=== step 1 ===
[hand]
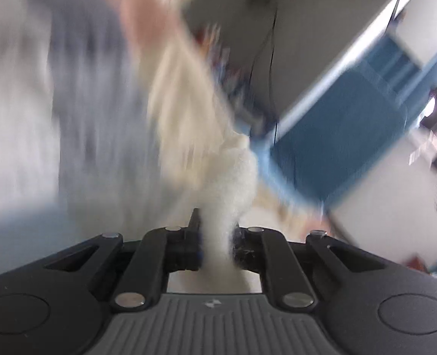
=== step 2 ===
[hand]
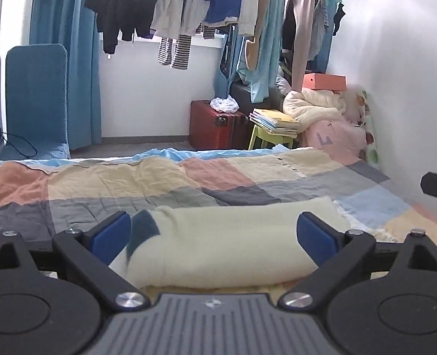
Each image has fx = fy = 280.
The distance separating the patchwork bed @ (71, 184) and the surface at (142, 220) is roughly 14.0in.
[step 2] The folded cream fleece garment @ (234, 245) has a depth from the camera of 21.4in.
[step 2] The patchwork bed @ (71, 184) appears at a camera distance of 30.4in.
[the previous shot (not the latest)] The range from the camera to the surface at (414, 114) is 61.1in.
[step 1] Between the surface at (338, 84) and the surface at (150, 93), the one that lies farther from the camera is the surface at (338, 84).
